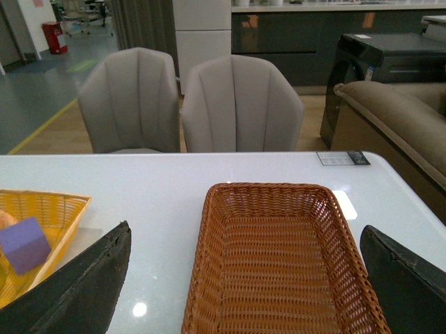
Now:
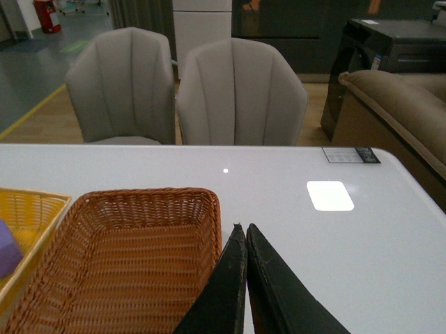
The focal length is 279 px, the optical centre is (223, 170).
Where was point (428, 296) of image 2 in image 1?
hidden
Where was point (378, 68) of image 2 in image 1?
[371, 79]
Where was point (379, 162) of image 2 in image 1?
[369, 164]
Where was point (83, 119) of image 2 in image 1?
[94, 132]
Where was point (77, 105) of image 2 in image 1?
[88, 120]
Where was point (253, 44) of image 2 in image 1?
[251, 60]
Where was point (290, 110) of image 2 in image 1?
[287, 119]
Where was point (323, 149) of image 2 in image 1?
[317, 153]
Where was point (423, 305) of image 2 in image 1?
hidden
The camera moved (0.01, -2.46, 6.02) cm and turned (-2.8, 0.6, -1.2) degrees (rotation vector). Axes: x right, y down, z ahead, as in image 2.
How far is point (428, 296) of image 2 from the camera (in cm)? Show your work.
Match in image 1: hidden, so can't triangulate
Estimated depth ≈ 43.1 cm
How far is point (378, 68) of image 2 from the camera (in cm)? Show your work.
Match in image 1: (371, 79)
Lens distortion: small
Without the rotation = (371, 79) rotated by (2.8, -0.6, 1.2) degrees = (372, 67)
Disparity in x = 372 − 378 = -6 px, too small to triangulate
Estimated depth ≈ 149.3 cm
